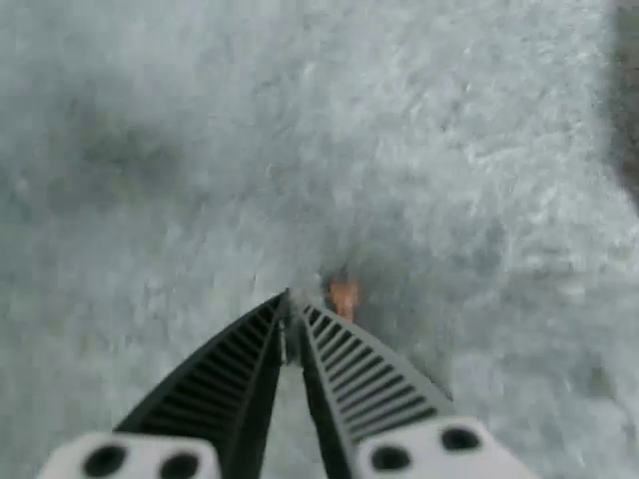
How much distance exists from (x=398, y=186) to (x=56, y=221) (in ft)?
0.582

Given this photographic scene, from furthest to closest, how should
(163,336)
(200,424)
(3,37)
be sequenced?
(3,37) > (163,336) > (200,424)

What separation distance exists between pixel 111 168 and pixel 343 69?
134 millimetres

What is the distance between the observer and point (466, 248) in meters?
0.236

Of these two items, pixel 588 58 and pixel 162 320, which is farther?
pixel 588 58

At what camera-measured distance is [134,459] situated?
71 mm

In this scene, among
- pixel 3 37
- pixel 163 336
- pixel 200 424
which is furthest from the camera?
pixel 3 37

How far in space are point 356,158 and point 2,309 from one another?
19.4 cm

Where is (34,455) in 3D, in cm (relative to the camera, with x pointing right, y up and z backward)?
(-13.6, -10.3, -21.4)

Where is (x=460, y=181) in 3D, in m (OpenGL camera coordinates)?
(0.076, 0.031, -0.241)

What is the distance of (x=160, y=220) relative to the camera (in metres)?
0.231

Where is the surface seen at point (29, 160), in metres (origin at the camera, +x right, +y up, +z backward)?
(-0.150, 0.041, -0.235)

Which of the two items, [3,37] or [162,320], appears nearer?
[162,320]

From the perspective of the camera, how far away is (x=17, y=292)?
0.738 feet

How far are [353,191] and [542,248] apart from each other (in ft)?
0.340

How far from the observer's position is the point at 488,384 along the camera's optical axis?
227 millimetres

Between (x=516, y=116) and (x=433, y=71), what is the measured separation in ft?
0.169

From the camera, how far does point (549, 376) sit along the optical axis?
0.752ft

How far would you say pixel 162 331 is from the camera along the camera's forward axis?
223mm

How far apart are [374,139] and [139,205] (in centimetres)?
12.8

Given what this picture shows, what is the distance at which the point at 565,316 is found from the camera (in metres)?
0.233

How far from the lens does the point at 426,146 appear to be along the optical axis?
242mm
